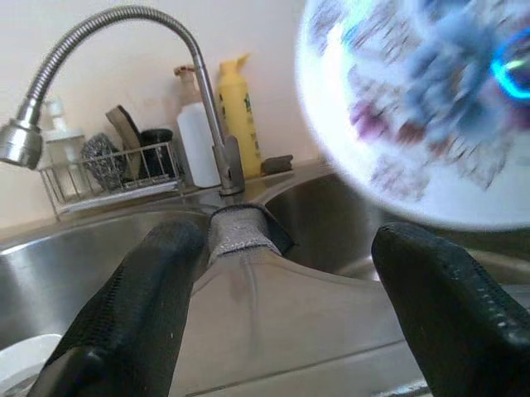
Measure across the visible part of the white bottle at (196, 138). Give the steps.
Actual size ≈ 19.0 cm
Endpoints: (179, 68), (208, 186)
Size in the image = √((208 - 179)² + (186 - 68)²) = 122 px
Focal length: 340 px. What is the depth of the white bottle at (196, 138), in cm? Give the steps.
Distance = focal length · actual size / size in the image = 340 · 19.0 / 122 = 53.0 cm
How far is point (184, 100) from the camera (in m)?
0.540
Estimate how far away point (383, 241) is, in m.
0.097
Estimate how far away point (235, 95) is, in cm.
54.4
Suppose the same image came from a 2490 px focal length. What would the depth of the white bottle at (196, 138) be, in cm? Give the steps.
Distance = focal length · actual size / size in the image = 2490 · 19.0 / 122 = 387.8 cm
